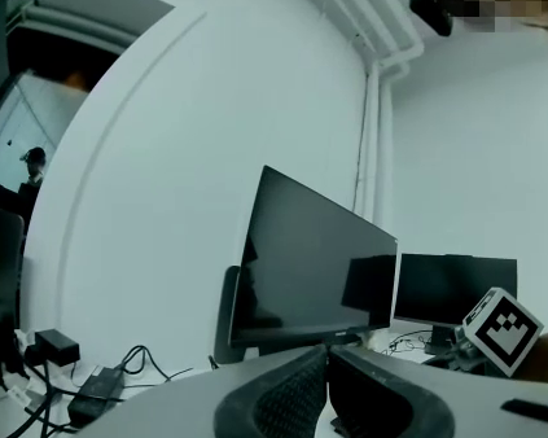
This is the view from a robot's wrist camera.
Operator: Would you say the spot at pixel (x=281, y=253) or the spot at pixel (x=204, y=331) is farther from the camera?
Robot: The spot at pixel (x=204, y=331)
Operator: Is the spot at pixel (x=311, y=307) set back farther from the camera than the spot at pixel (x=274, y=158)? Return a boolean.
Robot: False
Operator: Is the spot at pixel (x=398, y=342) set back farther from the camera than the spot at pixel (x=395, y=209)? Return a boolean.
Robot: False
Operator: Give me the depth of the spot at pixel (x=407, y=189). Give it in mm.
Robot: 1079 mm
